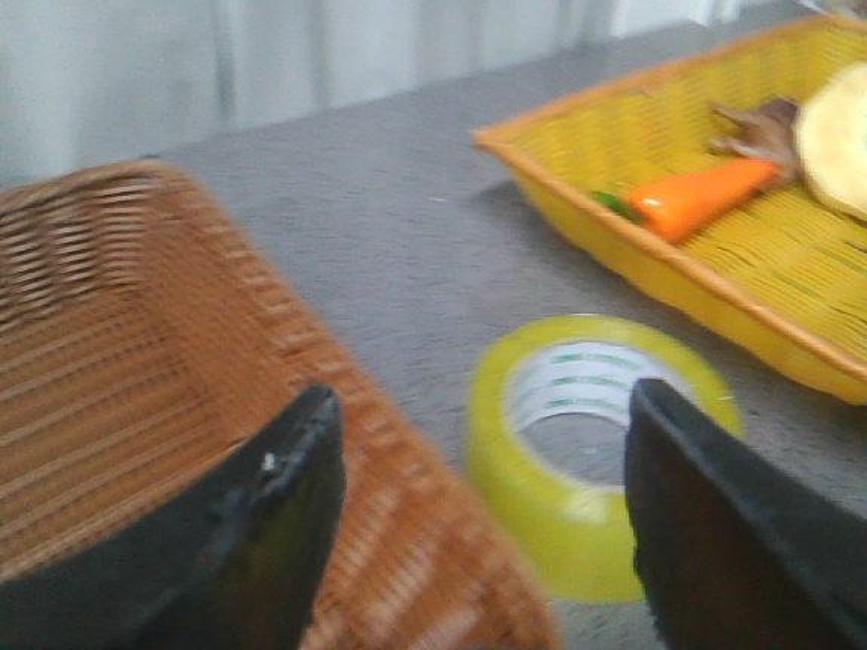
Question: If the robot must leave behind whichever item appears nearer the top of the photo, which of the yellow tape at (561, 364) or the orange carrot at (674, 205) does it take?
Answer: the yellow tape

Question: Suppose a half-photo thumbnail must exclude the part of the brown wicker basket at (156, 341). Which half, left or right, should it show?
Answer: right

